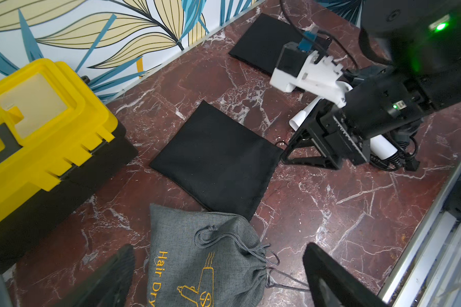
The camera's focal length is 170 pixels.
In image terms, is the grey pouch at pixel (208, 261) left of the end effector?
Yes.

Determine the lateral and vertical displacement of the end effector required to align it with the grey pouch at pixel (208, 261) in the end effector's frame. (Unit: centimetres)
Left 1.7 centimetres, down 18.2 centimetres.

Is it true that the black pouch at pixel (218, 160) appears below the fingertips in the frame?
No.

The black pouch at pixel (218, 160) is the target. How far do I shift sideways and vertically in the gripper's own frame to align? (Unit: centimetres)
Left 0.1 centimetres, down 11.0 centimetres.

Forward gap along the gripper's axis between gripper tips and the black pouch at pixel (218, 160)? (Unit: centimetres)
29.1 centimetres.

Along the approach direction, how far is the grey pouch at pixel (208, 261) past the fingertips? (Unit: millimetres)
110 millimetres.

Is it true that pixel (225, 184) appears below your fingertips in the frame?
No.

